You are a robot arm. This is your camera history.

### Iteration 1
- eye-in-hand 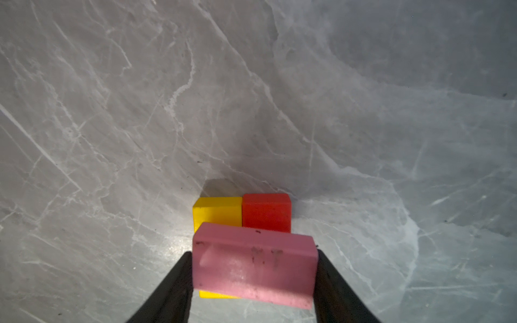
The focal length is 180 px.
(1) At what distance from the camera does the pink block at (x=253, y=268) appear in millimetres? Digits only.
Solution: 87

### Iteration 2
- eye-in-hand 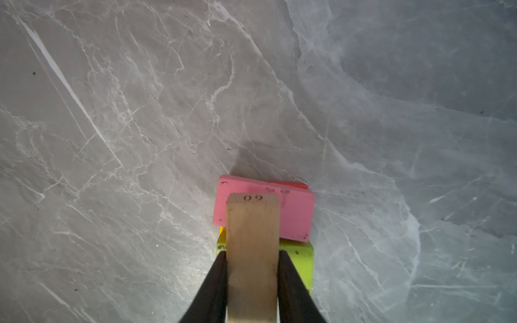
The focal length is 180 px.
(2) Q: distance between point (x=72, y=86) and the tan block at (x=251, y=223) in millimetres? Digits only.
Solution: 174

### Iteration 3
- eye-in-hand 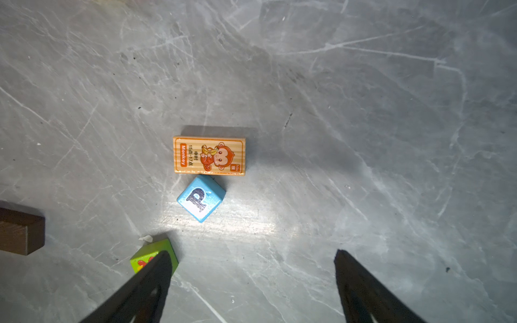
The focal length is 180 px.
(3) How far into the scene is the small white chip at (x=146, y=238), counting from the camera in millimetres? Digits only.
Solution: 178

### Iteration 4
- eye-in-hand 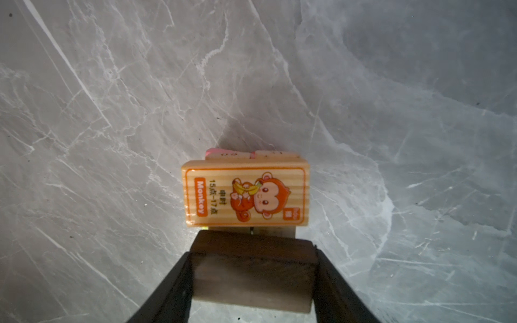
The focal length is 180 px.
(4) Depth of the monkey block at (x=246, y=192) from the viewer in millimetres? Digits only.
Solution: 86
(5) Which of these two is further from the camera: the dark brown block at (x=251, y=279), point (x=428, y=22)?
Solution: point (x=428, y=22)
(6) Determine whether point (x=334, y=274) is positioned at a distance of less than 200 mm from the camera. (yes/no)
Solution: Yes.
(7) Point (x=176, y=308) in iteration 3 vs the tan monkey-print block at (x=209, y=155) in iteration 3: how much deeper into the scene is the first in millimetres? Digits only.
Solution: 39
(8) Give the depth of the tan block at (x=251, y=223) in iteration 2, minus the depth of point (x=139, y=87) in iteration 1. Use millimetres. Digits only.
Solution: -30
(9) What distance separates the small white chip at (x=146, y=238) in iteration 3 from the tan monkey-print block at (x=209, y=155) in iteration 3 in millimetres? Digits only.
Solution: 107
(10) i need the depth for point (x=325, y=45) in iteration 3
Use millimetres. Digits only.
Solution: 149
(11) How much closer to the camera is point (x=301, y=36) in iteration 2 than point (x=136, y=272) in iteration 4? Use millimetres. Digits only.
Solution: 27
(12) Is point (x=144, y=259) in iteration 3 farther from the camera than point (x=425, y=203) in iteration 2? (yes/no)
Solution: Yes.
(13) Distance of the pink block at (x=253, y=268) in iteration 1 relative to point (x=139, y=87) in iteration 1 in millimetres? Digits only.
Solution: 118
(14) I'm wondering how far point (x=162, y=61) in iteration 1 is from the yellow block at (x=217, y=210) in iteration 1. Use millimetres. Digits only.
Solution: 91
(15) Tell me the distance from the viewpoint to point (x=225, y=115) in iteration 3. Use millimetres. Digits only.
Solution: 159
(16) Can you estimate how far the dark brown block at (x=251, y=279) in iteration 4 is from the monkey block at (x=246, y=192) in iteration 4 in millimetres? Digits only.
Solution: 38
